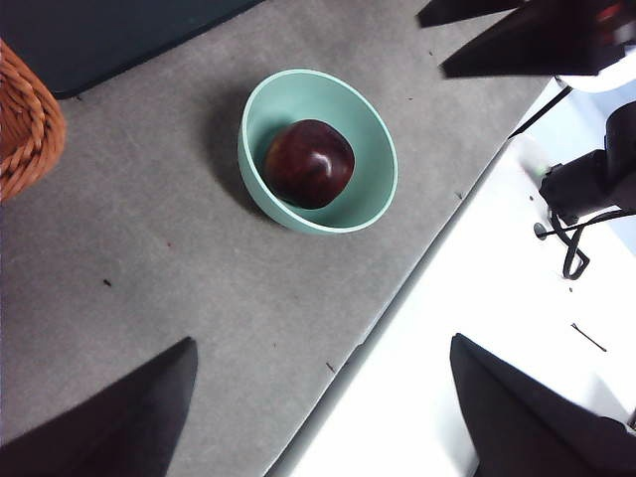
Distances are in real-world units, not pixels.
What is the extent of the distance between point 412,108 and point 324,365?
266mm

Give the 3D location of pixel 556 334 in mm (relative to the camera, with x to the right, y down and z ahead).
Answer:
(232, 96, 455)

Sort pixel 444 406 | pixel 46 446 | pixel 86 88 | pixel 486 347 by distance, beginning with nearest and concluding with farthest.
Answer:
pixel 46 446 → pixel 86 88 → pixel 444 406 → pixel 486 347

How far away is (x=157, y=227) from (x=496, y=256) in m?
0.32

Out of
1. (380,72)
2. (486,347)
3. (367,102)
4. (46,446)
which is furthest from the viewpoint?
(380,72)

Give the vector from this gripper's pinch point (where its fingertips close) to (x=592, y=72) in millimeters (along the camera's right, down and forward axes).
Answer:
(109, -98, 63)

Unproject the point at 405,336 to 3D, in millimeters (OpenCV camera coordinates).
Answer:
(65, 79, 365)

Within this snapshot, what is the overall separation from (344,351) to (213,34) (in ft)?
0.87

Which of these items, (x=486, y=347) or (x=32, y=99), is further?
(x=486, y=347)

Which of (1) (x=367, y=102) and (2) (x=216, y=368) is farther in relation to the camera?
(1) (x=367, y=102)

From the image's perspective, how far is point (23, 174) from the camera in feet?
0.69

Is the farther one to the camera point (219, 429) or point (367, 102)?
point (367, 102)

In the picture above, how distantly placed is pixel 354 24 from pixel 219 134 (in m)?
0.20

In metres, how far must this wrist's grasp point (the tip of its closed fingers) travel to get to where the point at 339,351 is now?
0.22

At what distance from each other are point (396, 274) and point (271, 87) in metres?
0.18

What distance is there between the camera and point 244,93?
355 mm

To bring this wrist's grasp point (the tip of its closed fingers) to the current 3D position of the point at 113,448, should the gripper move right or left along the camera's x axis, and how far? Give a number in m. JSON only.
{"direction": "left", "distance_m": 0.040}

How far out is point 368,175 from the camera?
34.8 centimetres

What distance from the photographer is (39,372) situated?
0.24 metres

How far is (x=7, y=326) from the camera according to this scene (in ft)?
0.79

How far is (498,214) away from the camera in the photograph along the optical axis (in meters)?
0.46

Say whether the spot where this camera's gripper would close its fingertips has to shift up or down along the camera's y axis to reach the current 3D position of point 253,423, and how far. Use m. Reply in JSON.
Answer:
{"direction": "down", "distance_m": 0.088}

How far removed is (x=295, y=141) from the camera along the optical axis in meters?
0.30

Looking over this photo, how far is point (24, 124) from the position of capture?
0.724 feet

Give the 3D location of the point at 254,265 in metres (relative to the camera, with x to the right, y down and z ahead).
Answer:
(-0.050, 0.019, 0.319)

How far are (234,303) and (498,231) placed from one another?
0.28 metres

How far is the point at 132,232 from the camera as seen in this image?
0.28 meters
